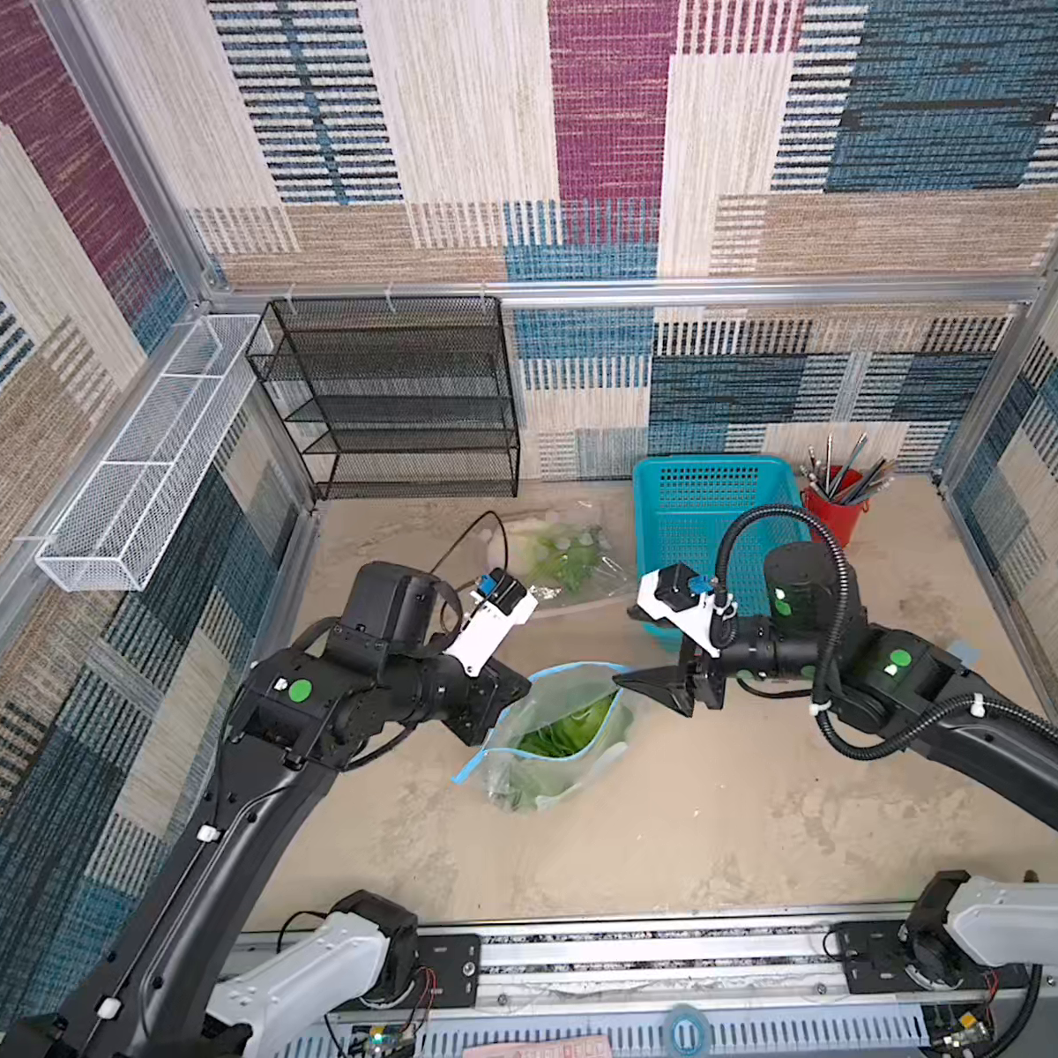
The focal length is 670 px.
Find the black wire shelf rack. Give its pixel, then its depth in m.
(368, 391), 1.109 m
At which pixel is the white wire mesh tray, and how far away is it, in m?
(119, 531), 0.717 m
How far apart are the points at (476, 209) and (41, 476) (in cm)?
58.5
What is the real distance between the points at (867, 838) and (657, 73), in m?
0.94
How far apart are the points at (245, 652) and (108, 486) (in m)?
0.41
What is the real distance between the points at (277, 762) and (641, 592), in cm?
30.1
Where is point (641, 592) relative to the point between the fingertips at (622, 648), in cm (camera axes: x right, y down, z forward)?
1.3, -6.1, -8.9
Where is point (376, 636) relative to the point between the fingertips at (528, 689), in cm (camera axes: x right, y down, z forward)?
-9.2, -7.8, -18.4
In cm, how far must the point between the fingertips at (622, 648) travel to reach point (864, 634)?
22.8
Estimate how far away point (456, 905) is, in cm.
79.8
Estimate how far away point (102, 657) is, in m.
0.76
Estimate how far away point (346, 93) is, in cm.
76.6
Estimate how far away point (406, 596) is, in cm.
51.6
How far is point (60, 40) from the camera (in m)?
0.70
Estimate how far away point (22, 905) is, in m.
0.65
